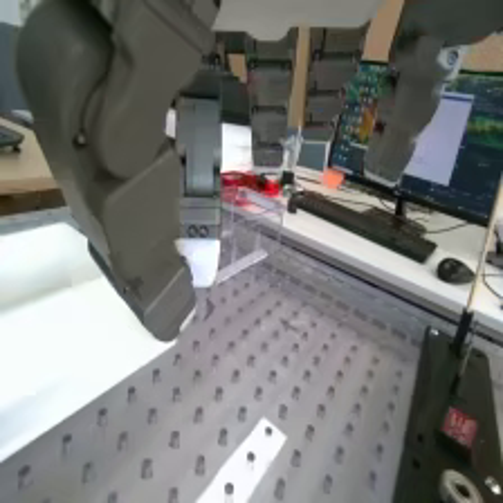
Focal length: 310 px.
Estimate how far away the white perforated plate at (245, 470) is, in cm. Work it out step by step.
True size ≈ 2.3 cm
Opposite edges: (230, 459), (258, 480)
Apparent size = √((258 − 230)² + (480 − 459)²) = 35 px
Depth = focal length × true size / apparent size = 310 × 2.3 / 35 = 20.4 cm
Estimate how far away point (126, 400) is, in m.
0.24
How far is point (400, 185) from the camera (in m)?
1.04
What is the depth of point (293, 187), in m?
1.24
